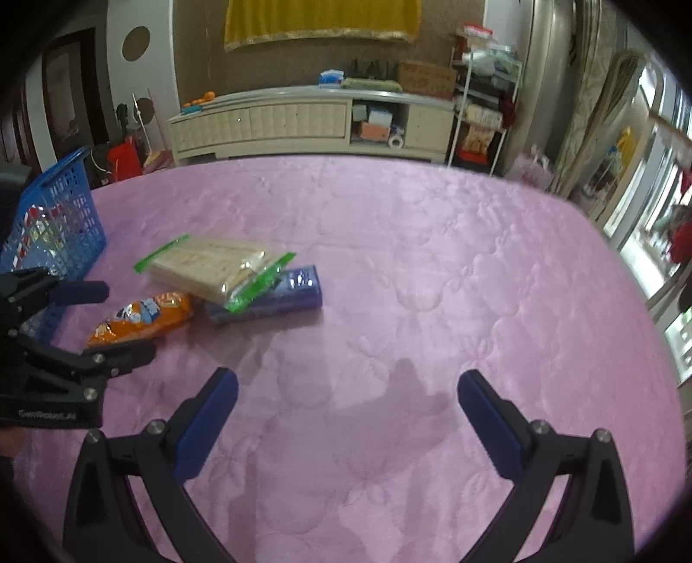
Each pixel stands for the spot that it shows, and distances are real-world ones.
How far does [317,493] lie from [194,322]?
140 mm

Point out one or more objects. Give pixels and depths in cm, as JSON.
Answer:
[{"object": "purple pack", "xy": [268, 295], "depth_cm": 16.3}]

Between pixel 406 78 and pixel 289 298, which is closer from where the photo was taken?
pixel 289 298

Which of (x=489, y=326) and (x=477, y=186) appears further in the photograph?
(x=477, y=186)

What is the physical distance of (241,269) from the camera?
162 millimetres

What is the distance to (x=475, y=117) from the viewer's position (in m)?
1.023

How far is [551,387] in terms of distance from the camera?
0.486 feet

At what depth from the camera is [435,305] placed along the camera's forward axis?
19.2 centimetres

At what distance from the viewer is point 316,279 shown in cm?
17.5

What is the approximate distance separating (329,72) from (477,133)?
0.845 metres

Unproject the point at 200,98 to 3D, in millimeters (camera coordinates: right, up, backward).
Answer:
(-980, 1306, -1197)

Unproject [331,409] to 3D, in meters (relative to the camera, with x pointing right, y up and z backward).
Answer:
(-0.009, -0.066, -0.142)

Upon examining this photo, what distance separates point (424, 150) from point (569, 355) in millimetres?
1418

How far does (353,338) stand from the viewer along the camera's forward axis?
0.172m

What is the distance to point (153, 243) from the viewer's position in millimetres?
226

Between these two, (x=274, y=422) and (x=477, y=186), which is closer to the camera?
(x=274, y=422)

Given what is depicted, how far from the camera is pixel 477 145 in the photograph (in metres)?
1.157

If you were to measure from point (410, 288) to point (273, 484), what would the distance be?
0.541 feet
